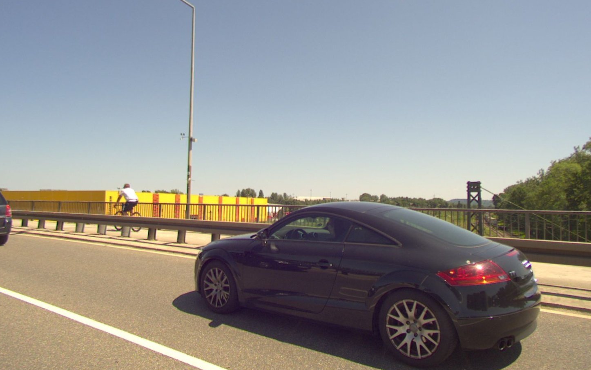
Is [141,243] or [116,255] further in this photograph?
[141,243]

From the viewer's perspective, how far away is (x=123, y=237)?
485 inches

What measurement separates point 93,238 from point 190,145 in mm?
4795

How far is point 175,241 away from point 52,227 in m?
8.43

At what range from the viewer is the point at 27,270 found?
7786 millimetres

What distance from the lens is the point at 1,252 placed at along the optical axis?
9.95 meters

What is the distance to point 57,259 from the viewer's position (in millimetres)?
8912

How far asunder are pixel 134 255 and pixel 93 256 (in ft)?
3.01

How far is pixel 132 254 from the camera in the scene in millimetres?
9722

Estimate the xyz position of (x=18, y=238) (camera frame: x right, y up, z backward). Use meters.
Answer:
(-7.62, -1.44, -11.01)

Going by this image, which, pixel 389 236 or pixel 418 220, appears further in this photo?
pixel 389 236

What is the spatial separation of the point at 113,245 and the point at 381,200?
9156 millimetres

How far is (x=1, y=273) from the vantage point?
740cm

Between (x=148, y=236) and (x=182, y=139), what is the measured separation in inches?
166

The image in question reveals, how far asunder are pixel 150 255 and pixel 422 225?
7.67 m

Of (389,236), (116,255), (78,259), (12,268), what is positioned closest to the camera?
(389,236)

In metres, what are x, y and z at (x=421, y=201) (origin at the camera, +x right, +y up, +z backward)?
(1.31, -0.17, -4.27)

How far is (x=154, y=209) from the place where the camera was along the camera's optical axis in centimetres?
1583

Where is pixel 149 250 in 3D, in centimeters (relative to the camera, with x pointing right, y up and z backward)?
(-371, -161, -1024)

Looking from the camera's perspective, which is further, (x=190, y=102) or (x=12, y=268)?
(x=190, y=102)

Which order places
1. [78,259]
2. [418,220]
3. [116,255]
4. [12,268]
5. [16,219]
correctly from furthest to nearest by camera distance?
[16,219] > [116,255] > [78,259] > [12,268] > [418,220]

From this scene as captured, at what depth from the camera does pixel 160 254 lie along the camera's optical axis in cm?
962

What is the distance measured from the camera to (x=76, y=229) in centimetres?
1617
